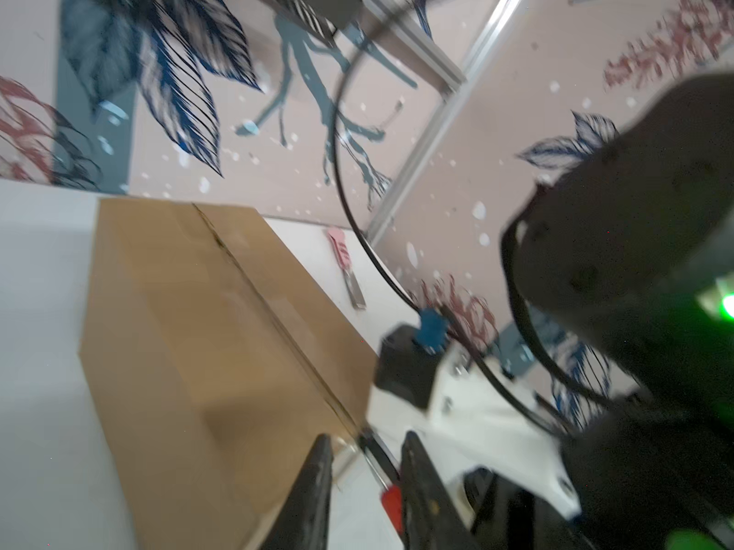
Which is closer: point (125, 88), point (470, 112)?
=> Point (125, 88)
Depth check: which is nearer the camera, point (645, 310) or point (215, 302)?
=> Point (645, 310)
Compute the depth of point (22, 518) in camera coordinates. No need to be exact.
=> 21 centimetres
